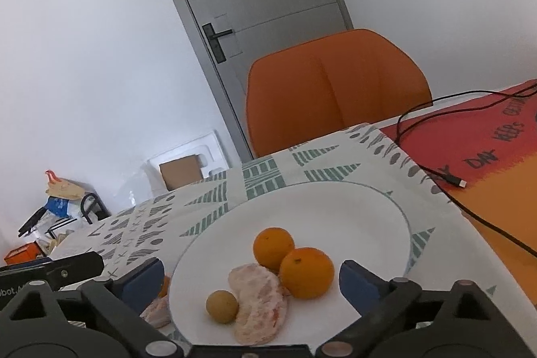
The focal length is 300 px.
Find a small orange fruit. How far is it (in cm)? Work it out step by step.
Location: (273, 243)
Edges: (260, 264), (284, 229)
Span in pixels = √((284 - 260)² + (264 - 229)²) = 42 px
Physical span ≈ 3.7 cm
Distance from the camera = focal length · physical span / span in pixels = 300 · 3.7 / 42 = 26.4 cm
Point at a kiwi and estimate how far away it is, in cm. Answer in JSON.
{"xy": [222, 307], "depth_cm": 22.3}
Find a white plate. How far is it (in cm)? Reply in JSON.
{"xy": [354, 221], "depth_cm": 26.1}
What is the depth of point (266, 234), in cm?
26.6
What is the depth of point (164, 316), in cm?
25.5
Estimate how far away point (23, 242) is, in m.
2.00
